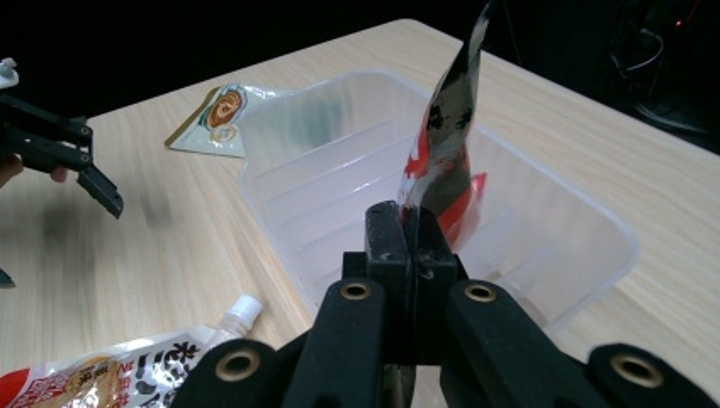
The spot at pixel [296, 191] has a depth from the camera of 25.1 centimetres.
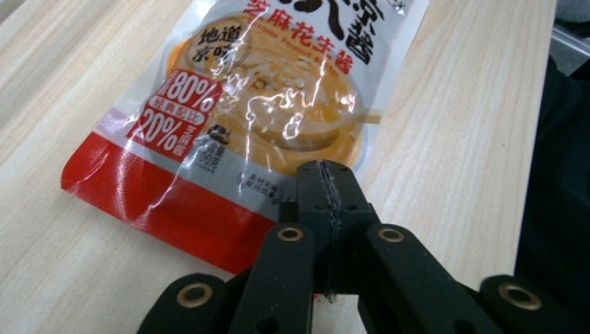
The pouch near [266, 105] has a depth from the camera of 10.2 centimetres.
